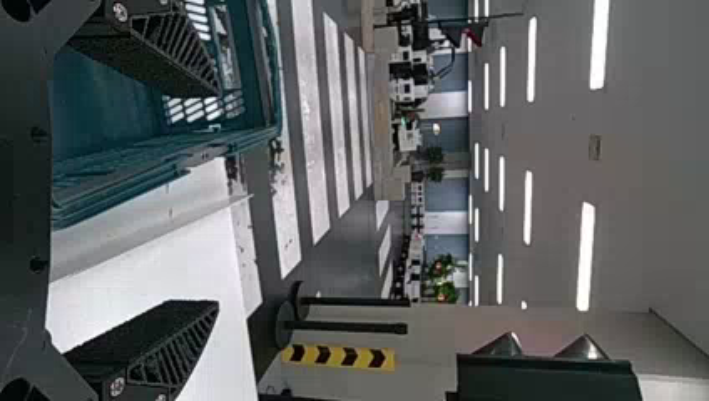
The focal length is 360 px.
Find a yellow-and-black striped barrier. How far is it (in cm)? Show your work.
Position in the image: (311, 355)
Endpoints: (283, 354), (393, 361)
Size in the image = sqrt((393 - 283)^2 + (361 - 354)^2) = 110 px
Actual size ≈ 77.0 cm
Depth = focal length * actual size / size in the image = 360 * 77.0 / 110 = 252.0 cm
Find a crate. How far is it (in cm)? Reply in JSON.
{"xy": [134, 134], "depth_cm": 40.7}
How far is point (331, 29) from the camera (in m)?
4.07
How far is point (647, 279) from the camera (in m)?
2.76
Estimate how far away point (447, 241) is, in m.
12.11
